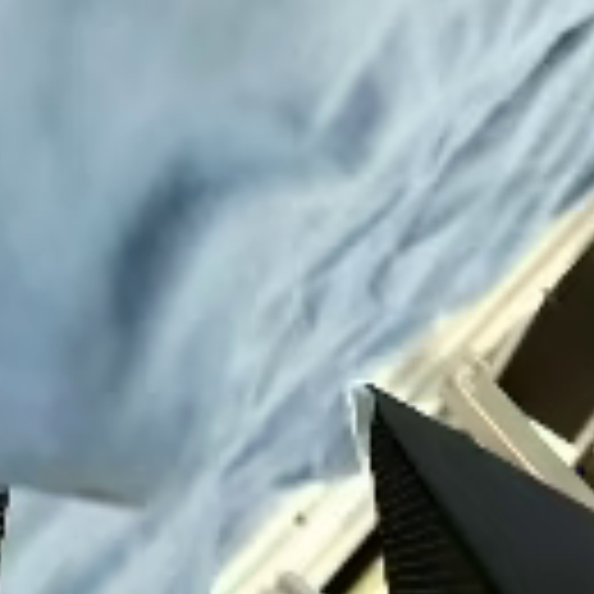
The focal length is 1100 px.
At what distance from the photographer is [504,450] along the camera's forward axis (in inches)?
23.77

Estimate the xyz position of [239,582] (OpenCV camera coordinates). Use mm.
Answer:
(-26, 129, 501)

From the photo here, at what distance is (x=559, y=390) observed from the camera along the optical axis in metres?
0.77

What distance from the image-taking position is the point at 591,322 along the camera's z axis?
2.432ft

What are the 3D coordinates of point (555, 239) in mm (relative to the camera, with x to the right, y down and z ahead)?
(164, -37, 720)

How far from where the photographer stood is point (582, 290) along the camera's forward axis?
743mm

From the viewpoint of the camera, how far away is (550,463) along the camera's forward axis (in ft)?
1.98

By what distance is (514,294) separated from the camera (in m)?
0.69

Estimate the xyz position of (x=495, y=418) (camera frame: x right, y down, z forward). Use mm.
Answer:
(108, 66, 619)

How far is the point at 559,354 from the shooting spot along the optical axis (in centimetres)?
76.0

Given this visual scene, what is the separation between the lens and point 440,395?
2.072 ft

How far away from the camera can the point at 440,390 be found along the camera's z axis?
24.81 inches
